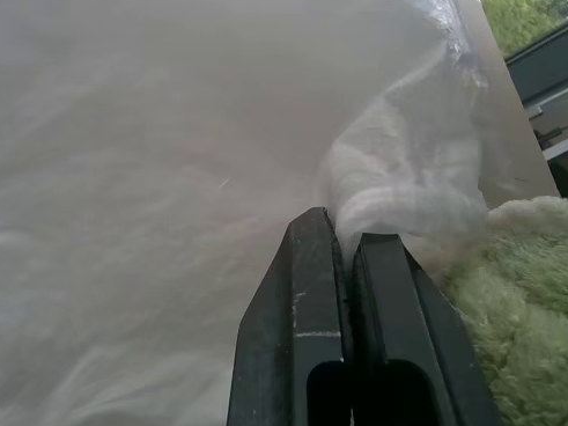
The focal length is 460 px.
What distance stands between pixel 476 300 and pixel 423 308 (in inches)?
1.35

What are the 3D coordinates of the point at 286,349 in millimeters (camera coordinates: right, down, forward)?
(0, 18, 62)

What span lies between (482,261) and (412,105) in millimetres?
39

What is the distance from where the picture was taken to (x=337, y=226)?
0.080 meters

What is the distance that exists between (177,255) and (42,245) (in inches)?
2.05

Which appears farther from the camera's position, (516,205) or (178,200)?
(178,200)

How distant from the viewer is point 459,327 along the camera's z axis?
66mm

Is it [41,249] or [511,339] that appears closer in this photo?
[511,339]

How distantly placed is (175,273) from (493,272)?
128 mm

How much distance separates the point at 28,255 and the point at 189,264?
0.062 metres

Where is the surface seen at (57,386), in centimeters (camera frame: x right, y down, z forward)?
(-7.2, 5.5, 14.6)

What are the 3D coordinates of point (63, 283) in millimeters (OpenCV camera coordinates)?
(-76, 24, 158)

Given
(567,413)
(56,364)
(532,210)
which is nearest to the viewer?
(567,413)

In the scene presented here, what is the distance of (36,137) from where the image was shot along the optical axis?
0.552 feet

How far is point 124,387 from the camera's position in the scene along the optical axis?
15.9 cm

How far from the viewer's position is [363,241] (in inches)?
2.96

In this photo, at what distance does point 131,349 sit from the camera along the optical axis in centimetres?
16.5

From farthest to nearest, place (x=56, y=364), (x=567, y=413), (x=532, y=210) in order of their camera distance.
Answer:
1. (x=56, y=364)
2. (x=532, y=210)
3. (x=567, y=413)

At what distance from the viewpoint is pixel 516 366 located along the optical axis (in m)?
0.081

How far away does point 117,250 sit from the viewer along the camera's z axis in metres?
0.175

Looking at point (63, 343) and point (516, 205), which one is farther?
point (63, 343)

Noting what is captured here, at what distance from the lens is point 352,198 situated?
83 millimetres
